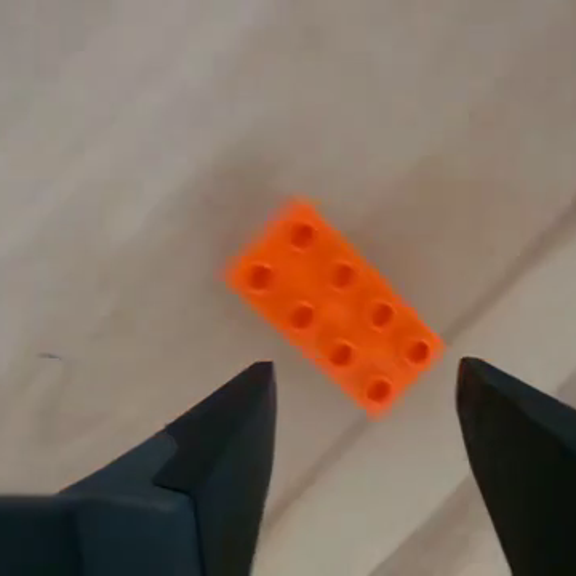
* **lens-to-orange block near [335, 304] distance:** 15 cm
